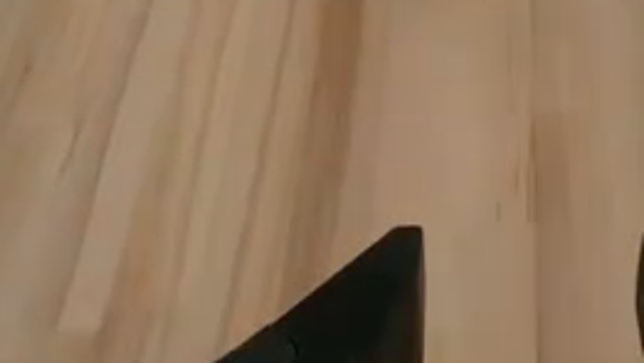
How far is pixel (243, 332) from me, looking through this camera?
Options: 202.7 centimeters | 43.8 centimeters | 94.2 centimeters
43.8 centimeters
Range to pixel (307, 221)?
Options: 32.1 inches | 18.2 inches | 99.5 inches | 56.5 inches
18.2 inches
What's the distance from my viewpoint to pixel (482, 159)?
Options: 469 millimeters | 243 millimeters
469 millimeters
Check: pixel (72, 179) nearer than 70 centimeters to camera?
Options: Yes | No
Yes
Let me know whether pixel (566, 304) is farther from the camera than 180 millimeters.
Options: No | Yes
Yes
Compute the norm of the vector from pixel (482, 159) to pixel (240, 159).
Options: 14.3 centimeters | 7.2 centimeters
14.3 centimeters
